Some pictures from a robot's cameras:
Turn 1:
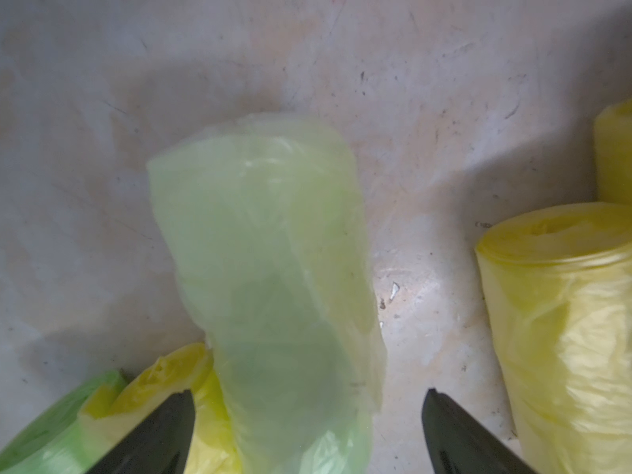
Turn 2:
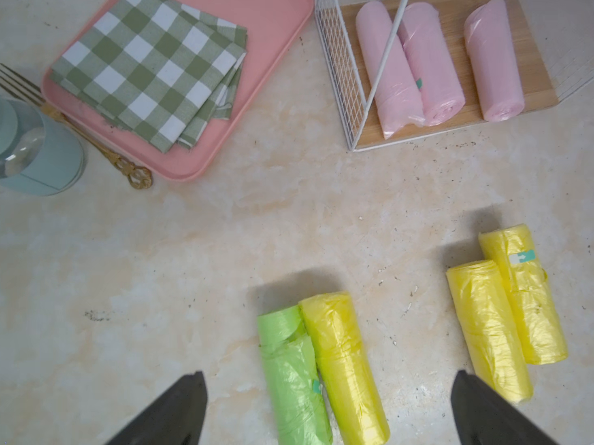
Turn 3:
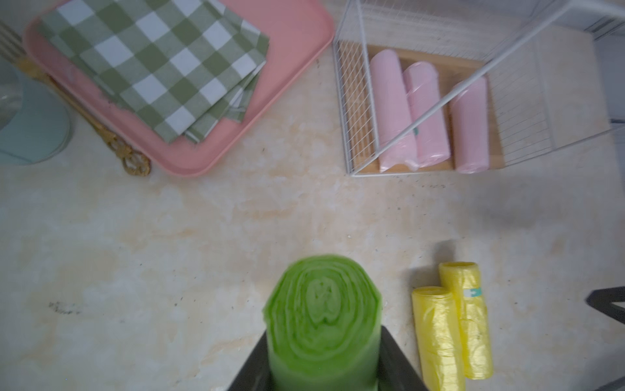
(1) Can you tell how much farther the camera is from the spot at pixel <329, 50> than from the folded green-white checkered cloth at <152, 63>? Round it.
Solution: Behind the folded green-white checkered cloth at <152, 63>, at a greater camera distance, sits the spot at pixel <329, 50>, by 0.08 meters.
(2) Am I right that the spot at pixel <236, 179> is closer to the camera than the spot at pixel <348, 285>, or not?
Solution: nope
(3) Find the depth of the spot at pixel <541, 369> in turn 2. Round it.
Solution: The distance from the camera to the spot at pixel <541, 369> in turn 2 is 0.29 meters.
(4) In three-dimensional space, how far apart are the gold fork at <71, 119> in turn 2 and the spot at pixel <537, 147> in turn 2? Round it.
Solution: A string stretched from the gold fork at <71, 119> in turn 2 to the spot at pixel <537, 147> in turn 2 would measure 0.58 meters.
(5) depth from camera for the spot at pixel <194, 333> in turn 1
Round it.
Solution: The spot at pixel <194, 333> in turn 1 is at a depth of 0.13 meters.
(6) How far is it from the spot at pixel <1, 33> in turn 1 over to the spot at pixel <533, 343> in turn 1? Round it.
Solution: The distance from the spot at pixel <1, 33> in turn 1 to the spot at pixel <533, 343> in turn 1 is 0.22 meters.
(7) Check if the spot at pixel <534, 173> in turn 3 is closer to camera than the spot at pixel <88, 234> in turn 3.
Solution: nope
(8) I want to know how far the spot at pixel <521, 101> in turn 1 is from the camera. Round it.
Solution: The camera sees the spot at pixel <521, 101> in turn 1 at a depth of 0.11 meters.
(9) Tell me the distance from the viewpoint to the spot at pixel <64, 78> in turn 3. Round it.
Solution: Looking through the camera, the spot at pixel <64, 78> in turn 3 is about 0.22 meters away.
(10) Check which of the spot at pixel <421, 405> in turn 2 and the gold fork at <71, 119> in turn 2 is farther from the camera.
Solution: Seen from the camera, of the spot at pixel <421, 405> in turn 2 and the gold fork at <71, 119> in turn 2 the further one is the gold fork at <71, 119> in turn 2.
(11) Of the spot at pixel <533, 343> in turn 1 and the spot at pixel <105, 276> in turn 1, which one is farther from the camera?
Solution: Of the two, the spot at pixel <105, 276> in turn 1 and the spot at pixel <533, 343> in turn 1, the farther is the spot at pixel <105, 276> in turn 1.
